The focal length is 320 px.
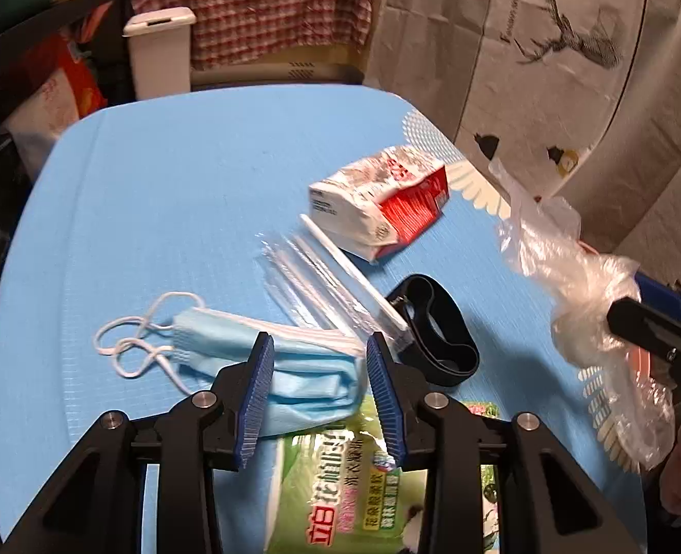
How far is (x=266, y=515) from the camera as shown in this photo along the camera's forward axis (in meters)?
0.113

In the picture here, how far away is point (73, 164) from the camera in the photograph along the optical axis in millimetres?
204

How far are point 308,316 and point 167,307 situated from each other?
8.2cm

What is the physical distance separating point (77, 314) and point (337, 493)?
174 mm

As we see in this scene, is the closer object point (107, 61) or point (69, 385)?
point (69, 385)

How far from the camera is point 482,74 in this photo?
1.663 feet

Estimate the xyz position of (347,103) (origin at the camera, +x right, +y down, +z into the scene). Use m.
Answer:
(0.011, -0.214, 0.350)

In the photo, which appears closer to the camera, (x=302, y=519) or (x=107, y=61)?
(x=302, y=519)

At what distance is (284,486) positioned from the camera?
12.1 centimetres

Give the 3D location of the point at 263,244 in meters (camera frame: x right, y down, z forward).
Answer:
(-0.050, -0.021, 0.201)

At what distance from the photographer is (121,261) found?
16.7 centimetres

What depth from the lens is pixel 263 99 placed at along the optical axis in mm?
316

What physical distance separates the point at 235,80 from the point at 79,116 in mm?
692

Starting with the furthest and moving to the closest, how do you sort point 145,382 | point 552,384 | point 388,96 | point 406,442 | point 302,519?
point 388,96 → point 552,384 → point 145,382 → point 302,519 → point 406,442

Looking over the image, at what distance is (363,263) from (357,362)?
0.288ft

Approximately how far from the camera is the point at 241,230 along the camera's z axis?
20.3 cm

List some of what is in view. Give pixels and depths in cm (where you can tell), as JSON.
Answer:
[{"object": "folded blue face mask", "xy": [280, 363]}, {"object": "deer-print sheet", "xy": [551, 55], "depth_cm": 35.5}, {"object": "green sachet", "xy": [362, 486], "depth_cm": 12.4}, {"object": "black band", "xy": [433, 331]}, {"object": "clear straw packet", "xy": [321, 276]}]

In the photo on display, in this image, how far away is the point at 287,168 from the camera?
0.250 m
